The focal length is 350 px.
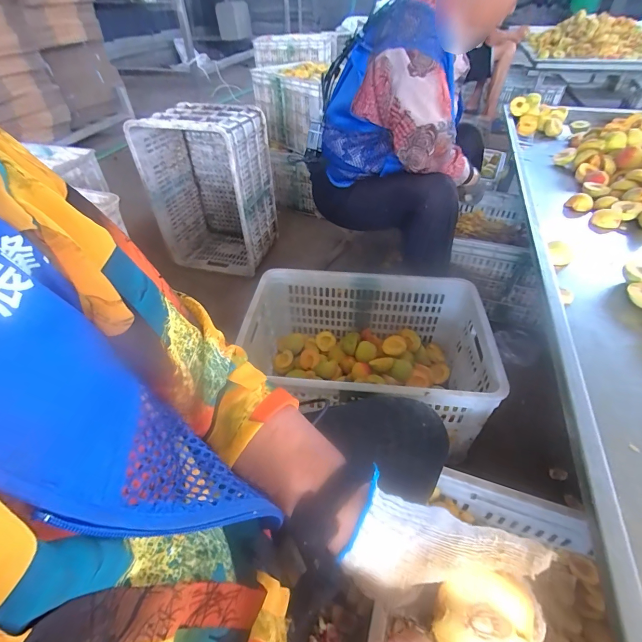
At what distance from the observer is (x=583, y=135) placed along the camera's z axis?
1090mm

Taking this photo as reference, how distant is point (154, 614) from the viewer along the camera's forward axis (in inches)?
6.79

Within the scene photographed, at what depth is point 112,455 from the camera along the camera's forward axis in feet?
0.579

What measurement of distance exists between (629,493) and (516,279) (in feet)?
2.470

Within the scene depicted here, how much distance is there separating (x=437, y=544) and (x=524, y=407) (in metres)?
0.819

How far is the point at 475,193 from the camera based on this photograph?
3.131 ft

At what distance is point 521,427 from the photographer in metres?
0.876

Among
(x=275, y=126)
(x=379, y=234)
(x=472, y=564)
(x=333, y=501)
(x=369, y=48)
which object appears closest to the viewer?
(x=472, y=564)

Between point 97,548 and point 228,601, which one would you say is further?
point 228,601

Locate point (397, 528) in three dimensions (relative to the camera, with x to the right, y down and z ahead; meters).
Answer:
(0.052, 0.139, 0.234)

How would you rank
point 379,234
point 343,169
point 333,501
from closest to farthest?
point 333,501, point 343,169, point 379,234

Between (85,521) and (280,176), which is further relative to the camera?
(280,176)

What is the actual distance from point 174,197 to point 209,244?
228 mm

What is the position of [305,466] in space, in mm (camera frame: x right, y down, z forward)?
(-12, 113, 271)

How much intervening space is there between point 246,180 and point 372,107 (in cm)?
47.2

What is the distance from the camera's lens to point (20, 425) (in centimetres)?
14.2

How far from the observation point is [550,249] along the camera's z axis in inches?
26.38

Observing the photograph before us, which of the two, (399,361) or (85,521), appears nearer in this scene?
(85,521)

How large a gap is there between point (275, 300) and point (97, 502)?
0.768m

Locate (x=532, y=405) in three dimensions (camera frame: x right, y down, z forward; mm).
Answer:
(546, 217, 894)

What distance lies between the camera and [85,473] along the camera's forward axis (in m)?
0.163

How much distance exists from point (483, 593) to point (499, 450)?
2.401 ft

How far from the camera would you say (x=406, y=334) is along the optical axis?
3.050 ft
